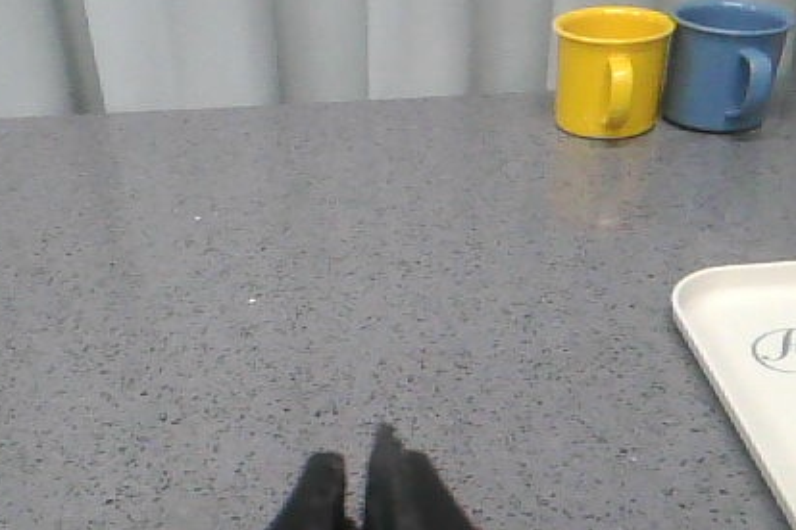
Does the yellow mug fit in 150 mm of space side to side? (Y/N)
Y
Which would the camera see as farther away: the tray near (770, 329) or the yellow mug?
the yellow mug
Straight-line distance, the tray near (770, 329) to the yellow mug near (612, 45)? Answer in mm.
~235 mm
